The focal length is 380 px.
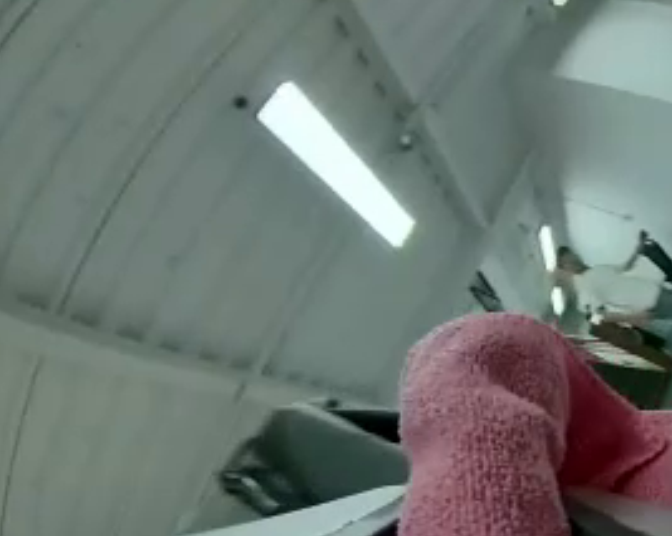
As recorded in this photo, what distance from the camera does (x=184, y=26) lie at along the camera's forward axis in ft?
5.35

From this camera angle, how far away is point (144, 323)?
6.606ft

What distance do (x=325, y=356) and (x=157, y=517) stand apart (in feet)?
5.45

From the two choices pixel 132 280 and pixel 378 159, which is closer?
pixel 132 280

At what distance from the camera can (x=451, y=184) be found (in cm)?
313.6

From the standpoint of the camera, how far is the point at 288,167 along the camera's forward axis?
2.27m

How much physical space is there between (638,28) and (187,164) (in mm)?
3915

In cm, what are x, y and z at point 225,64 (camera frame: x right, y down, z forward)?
(-57.2, -95.8, 181.8)

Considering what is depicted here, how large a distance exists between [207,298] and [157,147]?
0.83 metres

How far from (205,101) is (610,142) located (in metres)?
3.40

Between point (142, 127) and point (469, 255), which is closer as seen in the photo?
point (142, 127)

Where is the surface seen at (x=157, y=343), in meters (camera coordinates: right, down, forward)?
(-0.968, 0.381, 2.090)

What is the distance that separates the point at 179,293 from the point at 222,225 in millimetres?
415

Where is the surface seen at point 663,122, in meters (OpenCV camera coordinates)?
(2.603, -1.342, 2.298)

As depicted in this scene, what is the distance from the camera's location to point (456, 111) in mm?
3031

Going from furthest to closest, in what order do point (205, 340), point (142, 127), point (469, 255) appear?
point (469, 255), point (205, 340), point (142, 127)

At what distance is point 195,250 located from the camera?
6.832 ft

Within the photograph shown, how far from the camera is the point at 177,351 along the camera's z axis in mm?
2184

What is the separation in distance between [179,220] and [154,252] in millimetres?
197

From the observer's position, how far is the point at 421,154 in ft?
9.68

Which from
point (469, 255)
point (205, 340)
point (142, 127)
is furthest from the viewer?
point (469, 255)

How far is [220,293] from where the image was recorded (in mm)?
2257

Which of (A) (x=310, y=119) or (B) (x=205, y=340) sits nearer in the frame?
(A) (x=310, y=119)
